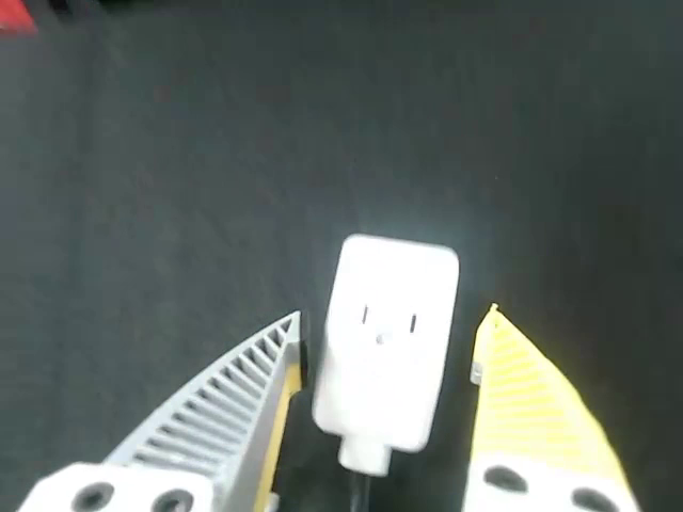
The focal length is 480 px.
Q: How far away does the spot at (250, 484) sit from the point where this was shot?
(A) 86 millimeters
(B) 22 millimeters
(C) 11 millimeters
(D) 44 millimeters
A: A
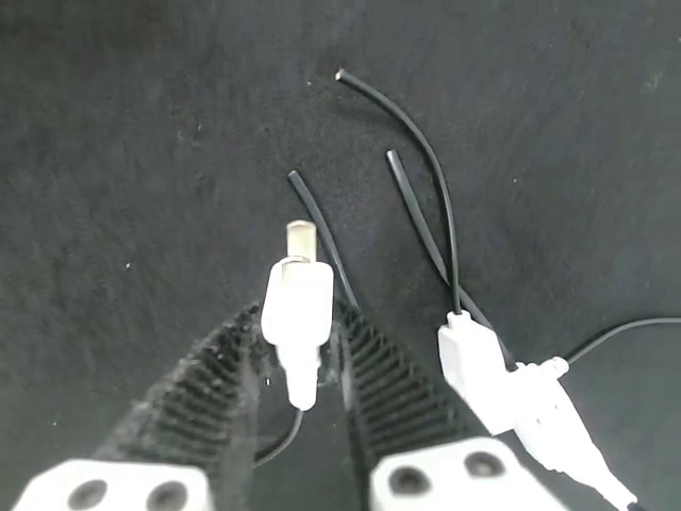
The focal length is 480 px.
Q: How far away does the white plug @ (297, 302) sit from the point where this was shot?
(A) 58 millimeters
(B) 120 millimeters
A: B
